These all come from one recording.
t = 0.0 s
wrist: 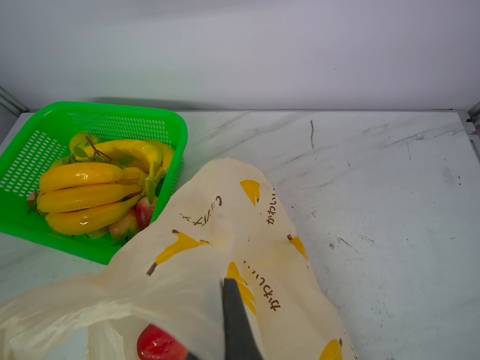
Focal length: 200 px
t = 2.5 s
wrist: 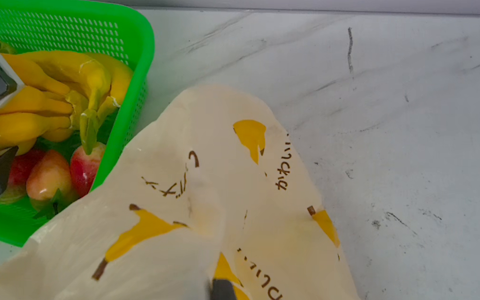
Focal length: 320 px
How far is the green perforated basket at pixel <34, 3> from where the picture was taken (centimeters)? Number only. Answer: 37.0
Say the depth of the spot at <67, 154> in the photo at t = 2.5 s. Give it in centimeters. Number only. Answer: 37.0
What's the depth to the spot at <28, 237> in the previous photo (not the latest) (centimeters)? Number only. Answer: 29.2
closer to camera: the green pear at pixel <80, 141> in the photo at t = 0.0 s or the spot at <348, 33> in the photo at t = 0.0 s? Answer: spot at <348, 33> in the photo at t = 0.0 s
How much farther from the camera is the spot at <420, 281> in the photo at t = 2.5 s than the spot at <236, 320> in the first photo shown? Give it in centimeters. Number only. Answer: 28.2
